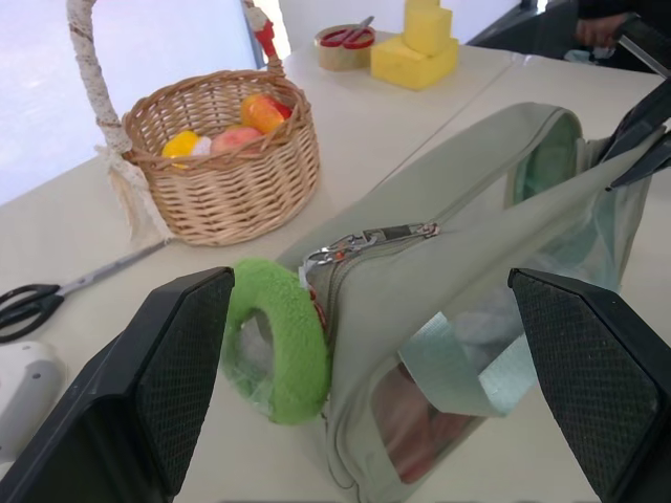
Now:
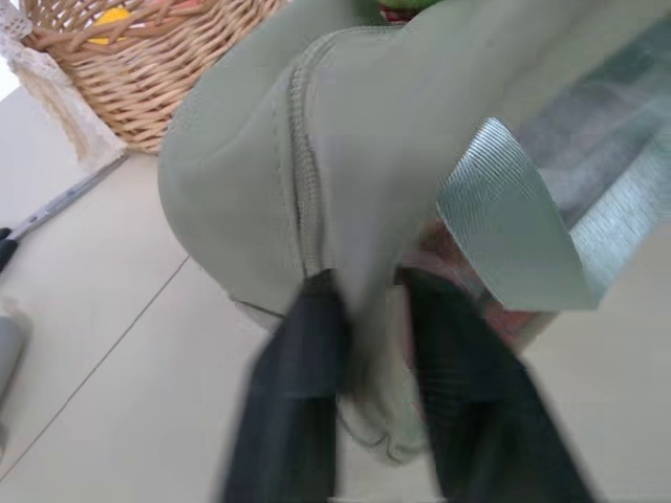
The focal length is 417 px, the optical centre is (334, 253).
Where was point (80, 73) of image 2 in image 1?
[157, 183]
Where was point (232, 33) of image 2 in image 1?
[276, 172]
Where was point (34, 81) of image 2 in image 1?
[119, 180]
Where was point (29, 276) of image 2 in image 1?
[70, 328]
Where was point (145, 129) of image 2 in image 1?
[191, 227]
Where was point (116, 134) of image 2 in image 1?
[168, 226]
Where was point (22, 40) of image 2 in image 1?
[123, 154]
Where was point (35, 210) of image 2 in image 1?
[83, 272]
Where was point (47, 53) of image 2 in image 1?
[138, 167]
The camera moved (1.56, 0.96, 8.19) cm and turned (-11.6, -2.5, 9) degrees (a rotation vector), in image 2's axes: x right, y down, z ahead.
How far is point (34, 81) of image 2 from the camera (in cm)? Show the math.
In image 1: (119, 180)
Lens distortion: small
Without the rotation = (119, 180) rotated by (11.6, 2.5, -9) degrees = (116, 127)
Shift in x = 116 − 34 = 82 px
Pixels from centre = 116 − 334 = -218 px
Depth = (focal length × move right − pixels from centre × move ahead) ÷ shift = (417 × 1.56 − (-218) × 8.19) ÷ 82 = (650.52 − (-1785.42)) ÷ 82 = 2435.94 ÷ 82 = 29.7 cm
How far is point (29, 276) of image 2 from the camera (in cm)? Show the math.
In image 1: (70, 328)
Lens distortion: small
Without the rotation = (70, 328) rotated by (11.6, 2.5, -9) degrees = (108, 279)
Shift in x = 108 − 29 = 79 px
Pixels from centre = 108 − 334 = -226 px
Depth = (focal length × move right − pixels from centre × move ahead) ÷ shift = (417 × 1.56 − (-226) × 8.19) ÷ 79 = (650.52 − (-1850.94)) ÷ 79 = 2501.46 ÷ 79 = 31.7 cm
